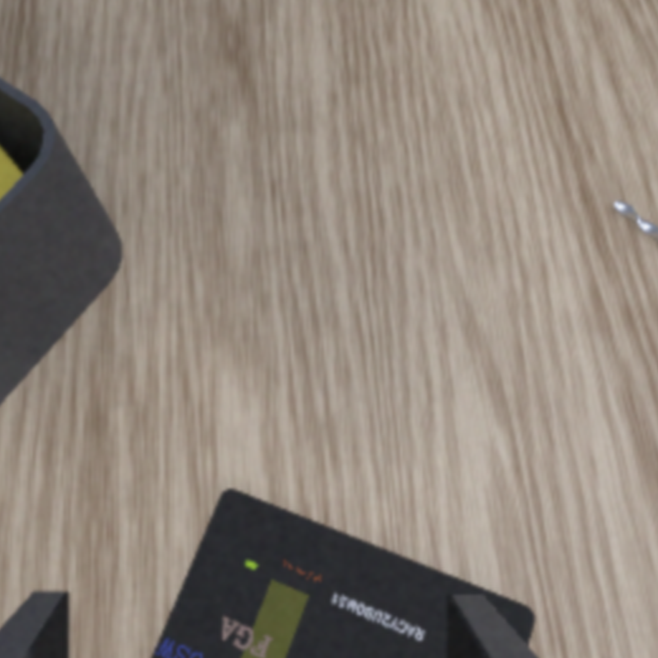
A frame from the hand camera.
The picture puts the point at (284,355) at a depth of 24.7 cm.
The distance separating the point at (284,355) and the card @ (325,654) is roughly 8.2 cm.
The camera's distance to the point at (277,639) comes out to 21.6 cm.
Looking through the camera, the card @ (325,654) is about 21.4 cm away.
